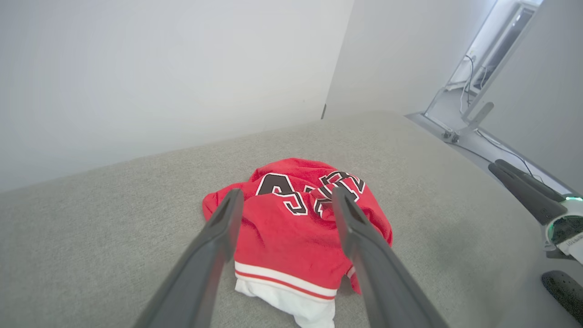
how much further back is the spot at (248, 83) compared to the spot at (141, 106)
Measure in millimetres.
Around 123 millimeters.

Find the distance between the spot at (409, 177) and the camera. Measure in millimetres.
Around 468 millimeters.

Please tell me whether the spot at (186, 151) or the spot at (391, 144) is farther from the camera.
The spot at (391, 144).

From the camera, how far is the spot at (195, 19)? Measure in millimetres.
Around 438 millimeters.

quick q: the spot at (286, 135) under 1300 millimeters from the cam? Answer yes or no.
Yes.

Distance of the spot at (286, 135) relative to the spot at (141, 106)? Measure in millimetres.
Around 321 millimeters.

